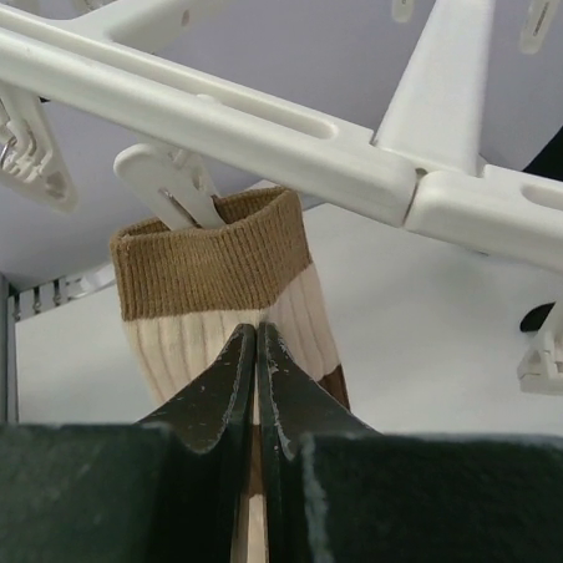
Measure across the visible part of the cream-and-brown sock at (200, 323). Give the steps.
Physical size ≈ 6.4 cm
Opposite edges: (130, 341), (320, 293)
Apparent size = √((320 − 130)² + (341 − 293)²) = 196 px
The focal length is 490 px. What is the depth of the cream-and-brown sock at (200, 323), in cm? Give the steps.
Depth = focal length × physical size / apparent size = 490 × 6.4 / 196 = 16.0 cm
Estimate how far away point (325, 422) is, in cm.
7.7
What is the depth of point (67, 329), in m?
0.63
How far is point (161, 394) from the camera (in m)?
0.16
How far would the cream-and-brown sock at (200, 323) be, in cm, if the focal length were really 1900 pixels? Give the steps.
Depth = focal length × physical size / apparent size = 1900 × 6.4 / 196 = 62.0 cm
